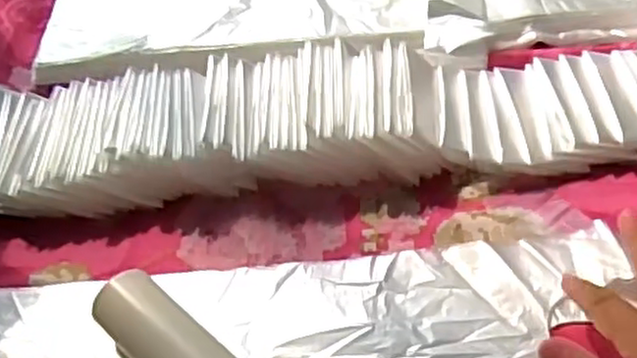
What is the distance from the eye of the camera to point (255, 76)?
1.664 ft

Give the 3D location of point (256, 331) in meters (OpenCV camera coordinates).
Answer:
(-0.036, 0.089, 0.427)

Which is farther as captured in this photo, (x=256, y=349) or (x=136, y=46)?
(x=136, y=46)

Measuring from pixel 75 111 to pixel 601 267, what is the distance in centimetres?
36.1

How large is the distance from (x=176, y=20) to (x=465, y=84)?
0.244 meters

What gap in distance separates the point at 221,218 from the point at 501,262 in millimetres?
186

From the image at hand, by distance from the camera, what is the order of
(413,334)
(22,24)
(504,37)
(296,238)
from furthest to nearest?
(22,24)
(504,37)
(296,238)
(413,334)

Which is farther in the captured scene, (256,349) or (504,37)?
(504,37)

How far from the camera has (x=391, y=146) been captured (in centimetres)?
46.7

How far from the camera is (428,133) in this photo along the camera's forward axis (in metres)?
0.479

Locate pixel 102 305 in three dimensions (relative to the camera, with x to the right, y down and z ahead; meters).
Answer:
(-0.121, 0.071, 0.416)

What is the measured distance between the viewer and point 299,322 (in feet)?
1.415

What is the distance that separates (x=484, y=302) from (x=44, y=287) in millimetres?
278

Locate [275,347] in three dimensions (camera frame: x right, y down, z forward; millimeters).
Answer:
(-25, 97, 422)

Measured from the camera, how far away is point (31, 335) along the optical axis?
0.452 meters

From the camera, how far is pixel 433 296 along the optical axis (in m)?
0.429

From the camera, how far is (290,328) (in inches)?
16.88

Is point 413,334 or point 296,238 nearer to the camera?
point 413,334

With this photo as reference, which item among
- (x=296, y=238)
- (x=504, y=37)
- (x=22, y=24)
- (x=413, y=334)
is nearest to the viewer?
(x=413, y=334)

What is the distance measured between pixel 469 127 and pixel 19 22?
0.405 m

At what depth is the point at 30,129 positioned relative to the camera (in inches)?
20.25

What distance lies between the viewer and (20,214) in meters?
0.496

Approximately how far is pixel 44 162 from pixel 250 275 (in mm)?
160
